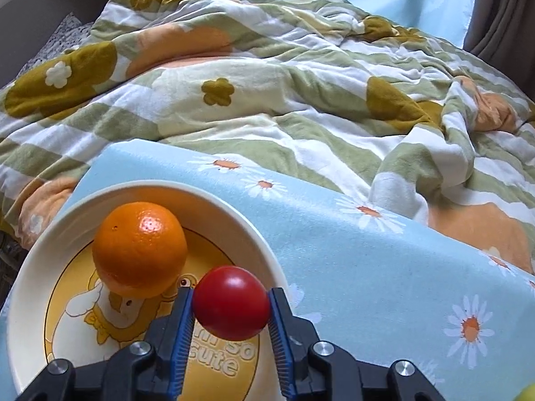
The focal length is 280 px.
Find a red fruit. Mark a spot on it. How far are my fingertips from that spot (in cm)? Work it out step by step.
Where the fingertips would meet: pixel (230, 303), depth ≈ 12.9 cm
Red fruit: pixel (231, 302), depth ≈ 9.8 cm
Forward = object depth − fingertip depth = 9.8 − 12.9 = -3.1 cm
Right of the fingertips ≈ 0.0 cm
Down from the fingertips ≈ -0.9 cm
Total distance = √(forward² + right² + down²) = √((-3.1)² + 0.0² + (-0.9)²) = 3.2 cm
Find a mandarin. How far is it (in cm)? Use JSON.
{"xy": [139, 244], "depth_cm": 14.1}
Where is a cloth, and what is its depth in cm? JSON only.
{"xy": [338, 98], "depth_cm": 47.0}
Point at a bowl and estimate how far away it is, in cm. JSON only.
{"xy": [61, 313], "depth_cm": 17.9}
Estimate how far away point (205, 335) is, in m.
0.161
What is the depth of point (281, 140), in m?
0.440
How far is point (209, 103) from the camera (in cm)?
51.5
